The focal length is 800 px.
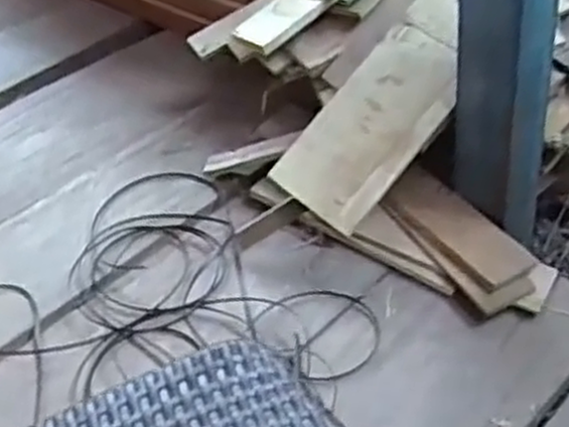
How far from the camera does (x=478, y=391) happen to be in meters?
1.10

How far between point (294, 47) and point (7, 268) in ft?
1.95

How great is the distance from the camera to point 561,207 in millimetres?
1574

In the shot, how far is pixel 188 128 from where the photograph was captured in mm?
1551

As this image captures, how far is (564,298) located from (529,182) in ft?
0.64

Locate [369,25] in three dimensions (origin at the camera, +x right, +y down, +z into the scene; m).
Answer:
(0.140, -0.310, 1.321)

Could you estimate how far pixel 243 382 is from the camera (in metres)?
0.56

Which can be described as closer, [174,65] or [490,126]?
[490,126]

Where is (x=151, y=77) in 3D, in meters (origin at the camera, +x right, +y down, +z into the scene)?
(-0.286, -0.293, 1.732)

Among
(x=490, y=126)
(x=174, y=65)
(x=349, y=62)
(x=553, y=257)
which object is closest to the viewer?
(x=490, y=126)

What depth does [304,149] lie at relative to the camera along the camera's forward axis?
126.6 cm

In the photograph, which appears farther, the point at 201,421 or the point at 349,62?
the point at 349,62

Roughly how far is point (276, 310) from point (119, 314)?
0.24 m

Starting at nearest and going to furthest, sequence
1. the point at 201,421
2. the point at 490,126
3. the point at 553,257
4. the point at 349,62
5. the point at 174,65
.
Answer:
the point at 201,421, the point at 490,126, the point at 349,62, the point at 553,257, the point at 174,65

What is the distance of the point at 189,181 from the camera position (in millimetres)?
1426

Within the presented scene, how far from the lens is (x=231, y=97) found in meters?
1.62

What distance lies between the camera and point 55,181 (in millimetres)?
1463

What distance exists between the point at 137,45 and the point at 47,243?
685mm

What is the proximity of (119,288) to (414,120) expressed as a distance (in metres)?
0.53

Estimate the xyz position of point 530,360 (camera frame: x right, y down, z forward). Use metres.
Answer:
(0.351, 0.209, 1.137)

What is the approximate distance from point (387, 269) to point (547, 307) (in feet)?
0.83

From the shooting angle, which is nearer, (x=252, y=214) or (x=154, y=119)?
(x=252, y=214)

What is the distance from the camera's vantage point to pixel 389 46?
127.9cm
